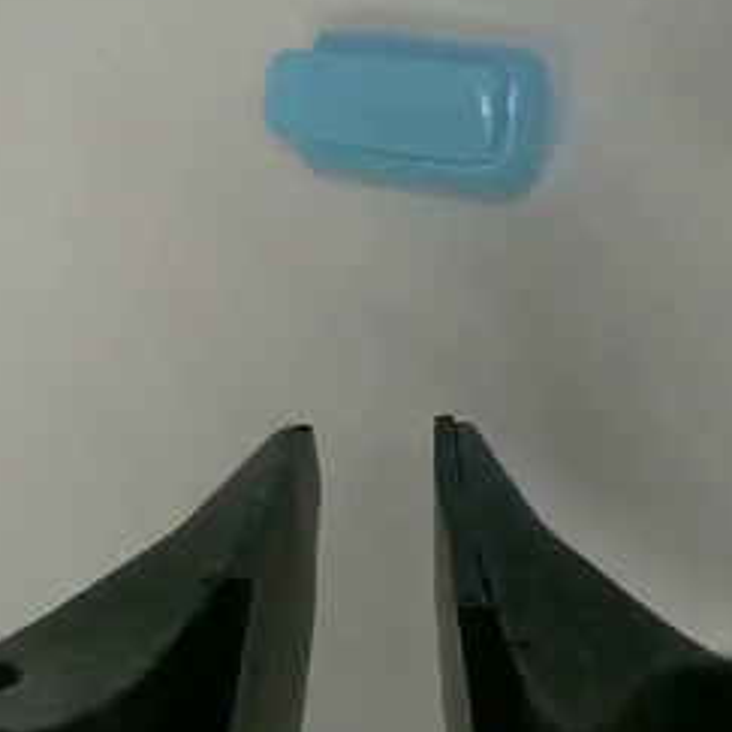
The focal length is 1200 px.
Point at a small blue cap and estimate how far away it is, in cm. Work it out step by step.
Pixel: (405, 109)
Endpoints: (265, 97), (550, 125)
Apparent size = √((550 - 265)² + (125 - 97)²) = 286 px
True size ≈ 4.7 cm
Distance from the camera = focal length · true size / apparent size = 1200 · 4.7 / 286 = 19.7 cm
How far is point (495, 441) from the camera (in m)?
0.195
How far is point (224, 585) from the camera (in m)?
0.097
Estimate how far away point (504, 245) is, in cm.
19.5
